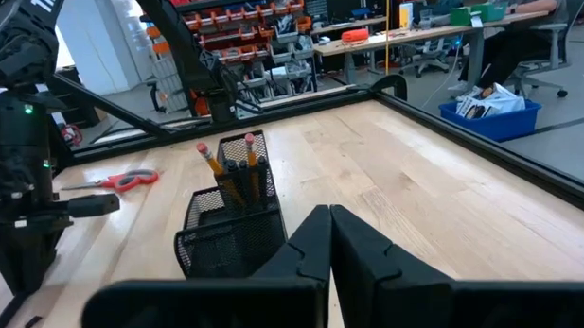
Q1. The spot at pixel column 550, row 81 is how far from the camera? No need to be exact. Tell me briefly.
A1. Somewhere near 286 centimetres.

Q2. Pick the farther one: the spot at pixel column 523, row 39 or the spot at pixel column 44, row 240. Tell me briefly.
A2. It would be the spot at pixel column 523, row 39.

Q3. Along the viewing direction, how far away is the spot at pixel column 139, row 250? No need to be exact. Tell me briefly.
A3. The camera is 37 centimetres from the spot at pixel column 139, row 250.

Q4. Is the spot at pixel column 97, row 257 more remote from the camera than the spot at pixel column 109, row 63?
A4. No

Q5. distance from the spot at pixel column 139, row 250 to the spot at pixel column 550, row 81? No need to be exact. Tell me briefly.
A5. My estimate is 375 centimetres.

